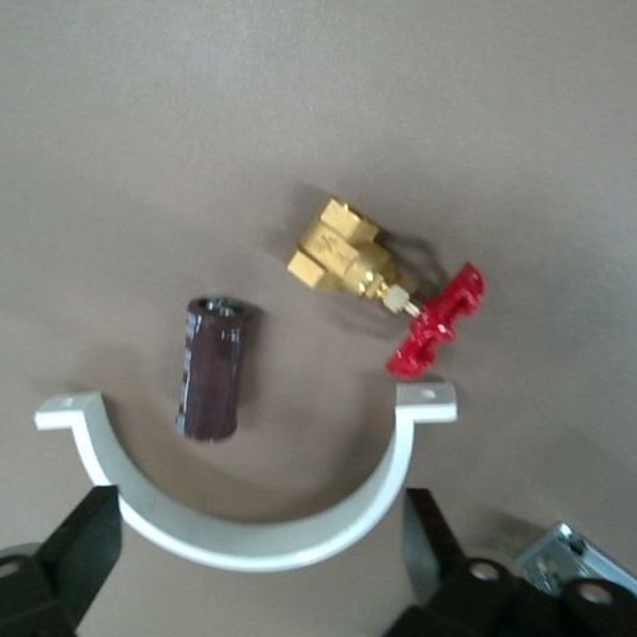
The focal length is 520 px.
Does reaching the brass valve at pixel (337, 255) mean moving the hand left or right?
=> For the brass valve at pixel (337, 255), it's right.
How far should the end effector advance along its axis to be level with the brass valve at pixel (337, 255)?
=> 4.8 centimeters.
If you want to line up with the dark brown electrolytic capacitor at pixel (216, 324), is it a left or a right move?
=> Should be left.
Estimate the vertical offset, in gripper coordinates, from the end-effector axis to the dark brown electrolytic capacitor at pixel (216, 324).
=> Shift 5.7 centimeters up.
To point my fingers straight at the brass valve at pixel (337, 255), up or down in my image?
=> The answer is up.
